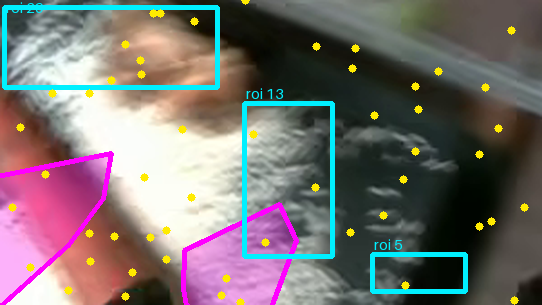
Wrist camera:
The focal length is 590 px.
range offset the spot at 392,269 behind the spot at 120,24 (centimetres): 4.1
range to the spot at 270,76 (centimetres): 24.2
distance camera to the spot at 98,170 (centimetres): 24.3
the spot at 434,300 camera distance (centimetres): 25.7
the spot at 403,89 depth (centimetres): 24.5
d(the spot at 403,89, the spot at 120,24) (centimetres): 11.6
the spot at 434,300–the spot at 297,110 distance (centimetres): 10.3
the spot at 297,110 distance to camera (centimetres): 24.5
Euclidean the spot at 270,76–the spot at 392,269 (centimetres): 9.9
